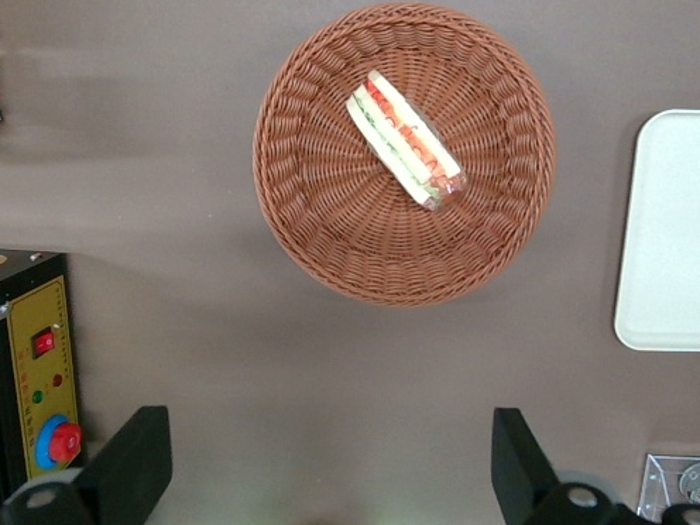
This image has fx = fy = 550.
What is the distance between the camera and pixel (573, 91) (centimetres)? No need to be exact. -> 54 cm
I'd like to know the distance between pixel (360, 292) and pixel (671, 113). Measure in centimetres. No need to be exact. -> 37 cm
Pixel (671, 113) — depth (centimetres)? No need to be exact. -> 54 cm
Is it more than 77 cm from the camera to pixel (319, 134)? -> No
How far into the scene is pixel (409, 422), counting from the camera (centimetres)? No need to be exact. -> 67 cm
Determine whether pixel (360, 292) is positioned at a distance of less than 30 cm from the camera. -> No
